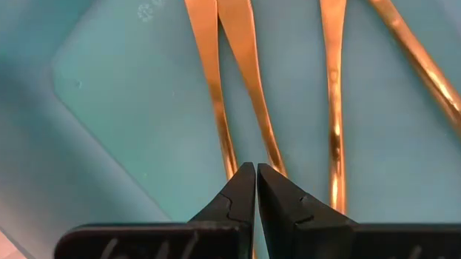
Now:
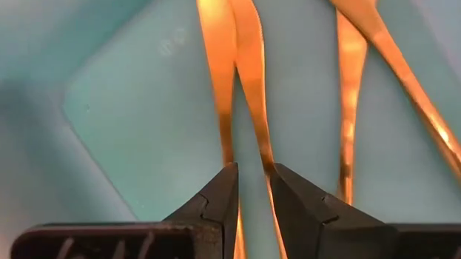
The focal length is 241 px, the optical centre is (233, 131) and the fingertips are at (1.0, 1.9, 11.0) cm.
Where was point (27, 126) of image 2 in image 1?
[23, 108]
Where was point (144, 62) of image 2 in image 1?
[126, 29]
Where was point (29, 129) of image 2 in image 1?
[25, 110]
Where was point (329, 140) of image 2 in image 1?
[318, 101]
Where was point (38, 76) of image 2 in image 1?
[23, 54]
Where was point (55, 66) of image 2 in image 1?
[38, 43]
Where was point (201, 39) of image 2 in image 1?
out of view
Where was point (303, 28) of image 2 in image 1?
out of view
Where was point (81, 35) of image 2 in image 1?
[58, 7]
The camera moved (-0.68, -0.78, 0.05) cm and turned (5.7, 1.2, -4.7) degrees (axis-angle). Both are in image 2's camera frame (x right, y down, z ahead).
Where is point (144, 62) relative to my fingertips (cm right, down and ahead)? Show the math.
In image 1: (126, 29)
Lens distortion: small, but the parallax is too slight for a reliable depth
Depth ≈ 12.0 cm
Right of the camera = (x − centre x) × depth / focal length = (144 − 233) × 12.0 / 241 = -4.4 cm
Down from the camera = (y − centre y) × depth / focal length = (62 − 131) × 12.0 / 241 = -3.4 cm
From the fingertips = (right, down, depth) − fingertips = (-4.4, -3.4, 12.0) − (1.0, 1.9, 11.0) = (-5.4, -5.3, 1.0) cm
Is that point where the fingertips would close? no
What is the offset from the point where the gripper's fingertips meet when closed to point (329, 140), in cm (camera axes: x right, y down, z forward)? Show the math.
In image 1: (318, 101)
Lens distortion: small
With the camera's turn undone = (318, 101) rotated by (-5.7, -1.2, 4.7) degrees = (313, 132)
Parallax in x = 313 − 329 = -16 px
Pixels from centre = 313 − 233 = 80 px
Depth = (focal length × move right − pixels from centre × move ahead) / parallax = (241 × (-0.68) − 80 × 0.05) / (-16) = (-163.88 − 4) / (-16) = -167.88 / (-16) = 10.5 cm
Right of the camera = (x − centre x) × depth / focal length = (329 − 233) × 10.5 / 241 = 4.2 cm
Down from the camera = (y − centre y) × depth / focal length = (140 − 131) × 10.5 / 241 = 0.4 cm
From the fingertips = (right, down, depth) − fingertips = (4.2, 0.4, 10.5) − (1.0, 1.9, 11.0) = (3.2, -1.5, -0.5) cm
Is that point where the fingertips would close? maybe
